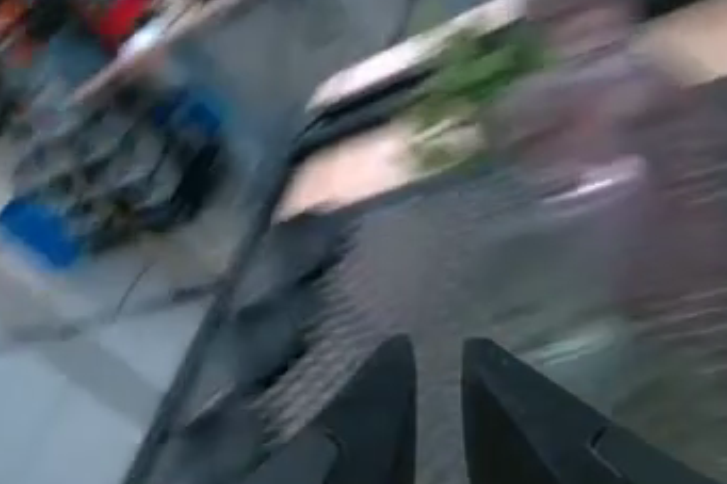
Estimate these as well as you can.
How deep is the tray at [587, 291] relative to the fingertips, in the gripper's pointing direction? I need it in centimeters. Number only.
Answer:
16.2
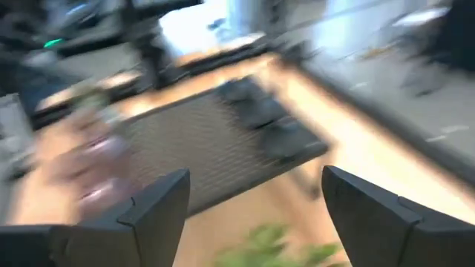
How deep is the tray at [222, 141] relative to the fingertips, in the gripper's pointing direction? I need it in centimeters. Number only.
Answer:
21.5
